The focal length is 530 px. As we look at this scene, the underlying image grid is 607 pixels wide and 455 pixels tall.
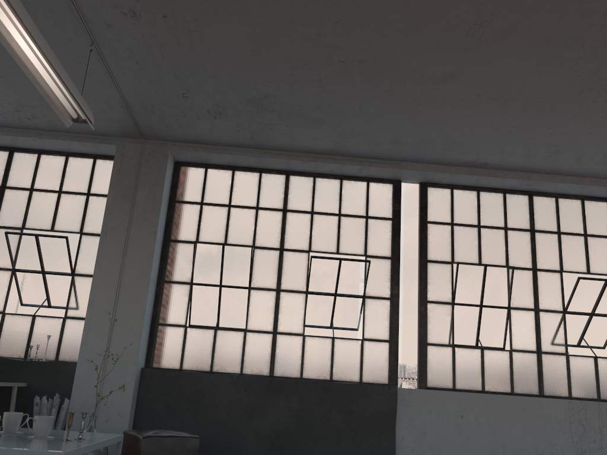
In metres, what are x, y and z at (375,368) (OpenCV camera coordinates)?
(0.74, 1.30, 5.43)

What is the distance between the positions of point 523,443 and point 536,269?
1830 mm

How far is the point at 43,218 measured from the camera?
5.66 metres

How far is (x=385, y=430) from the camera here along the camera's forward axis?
16.8 ft

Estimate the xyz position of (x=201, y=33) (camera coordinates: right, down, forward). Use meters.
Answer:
(-0.75, -1.53, 3.86)

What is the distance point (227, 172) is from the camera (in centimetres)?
592

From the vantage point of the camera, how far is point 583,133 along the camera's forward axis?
488 centimetres

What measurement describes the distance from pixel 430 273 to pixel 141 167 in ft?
10.8

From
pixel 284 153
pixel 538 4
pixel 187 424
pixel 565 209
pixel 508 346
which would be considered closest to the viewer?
pixel 538 4

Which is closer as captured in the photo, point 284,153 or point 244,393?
point 244,393

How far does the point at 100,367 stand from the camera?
16.3 feet

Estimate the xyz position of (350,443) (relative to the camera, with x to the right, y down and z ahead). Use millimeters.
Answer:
(448, 1940, 5060)

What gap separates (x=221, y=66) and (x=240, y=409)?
3154 mm

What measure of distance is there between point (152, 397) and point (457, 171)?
12.9 feet

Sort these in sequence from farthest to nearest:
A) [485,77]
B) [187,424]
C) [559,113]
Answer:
[187,424]
[559,113]
[485,77]

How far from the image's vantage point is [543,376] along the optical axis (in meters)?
5.50

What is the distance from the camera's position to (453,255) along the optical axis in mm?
5789

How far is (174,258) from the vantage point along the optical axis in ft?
18.4

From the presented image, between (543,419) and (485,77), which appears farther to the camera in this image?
(543,419)

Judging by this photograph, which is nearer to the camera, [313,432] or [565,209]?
[313,432]

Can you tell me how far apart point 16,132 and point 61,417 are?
298 centimetres

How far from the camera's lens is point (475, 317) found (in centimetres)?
568

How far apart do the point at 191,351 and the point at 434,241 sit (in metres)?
2.87
